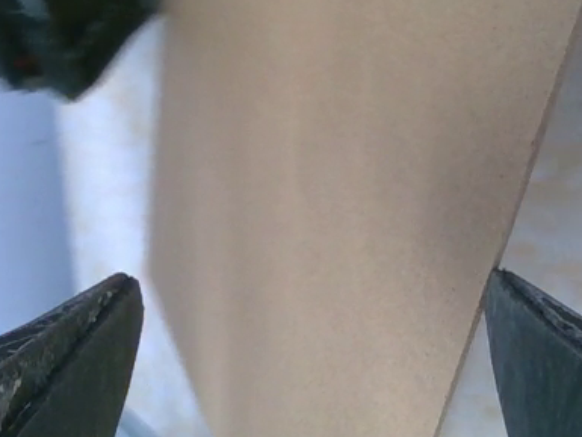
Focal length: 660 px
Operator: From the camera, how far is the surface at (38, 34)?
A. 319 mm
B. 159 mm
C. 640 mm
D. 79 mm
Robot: A
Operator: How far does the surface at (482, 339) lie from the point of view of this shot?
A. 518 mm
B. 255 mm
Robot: B
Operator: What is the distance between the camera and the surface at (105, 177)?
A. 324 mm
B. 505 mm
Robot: B
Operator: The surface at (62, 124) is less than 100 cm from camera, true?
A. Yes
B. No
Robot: A
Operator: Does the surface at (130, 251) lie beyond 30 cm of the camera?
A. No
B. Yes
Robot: B
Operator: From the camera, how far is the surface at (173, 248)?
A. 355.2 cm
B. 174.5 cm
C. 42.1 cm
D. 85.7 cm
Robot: C
